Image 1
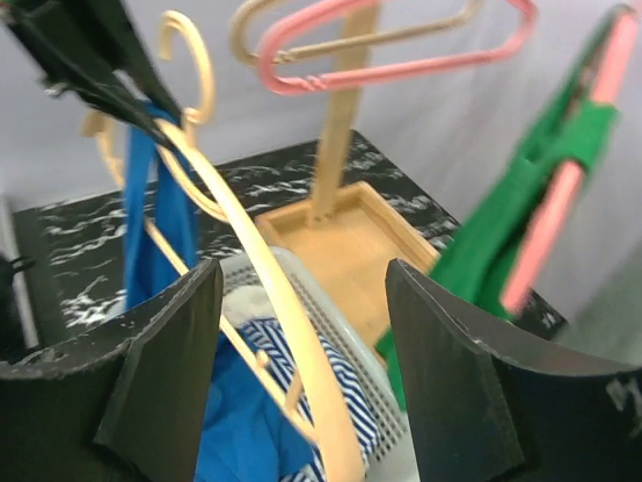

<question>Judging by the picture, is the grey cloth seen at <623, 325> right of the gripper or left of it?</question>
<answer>right</answer>
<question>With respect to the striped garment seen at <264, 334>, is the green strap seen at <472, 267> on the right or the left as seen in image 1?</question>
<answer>right</answer>
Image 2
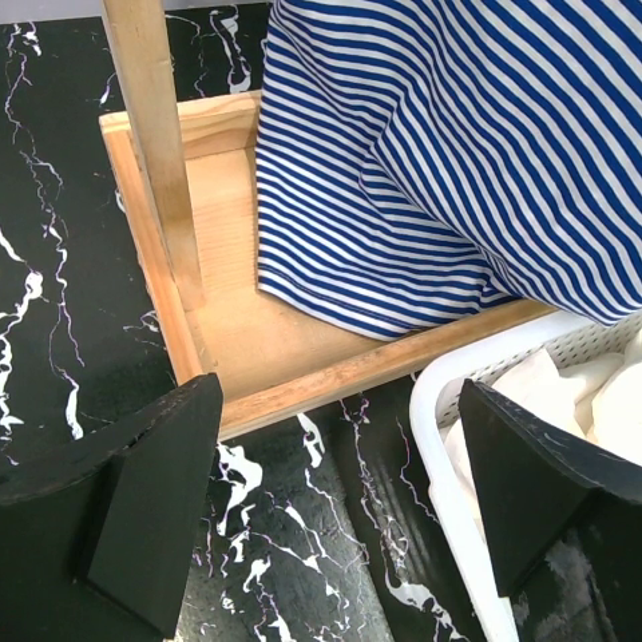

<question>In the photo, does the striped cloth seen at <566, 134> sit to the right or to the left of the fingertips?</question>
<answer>right</answer>
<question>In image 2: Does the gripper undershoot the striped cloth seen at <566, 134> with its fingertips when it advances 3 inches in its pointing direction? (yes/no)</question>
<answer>yes</answer>
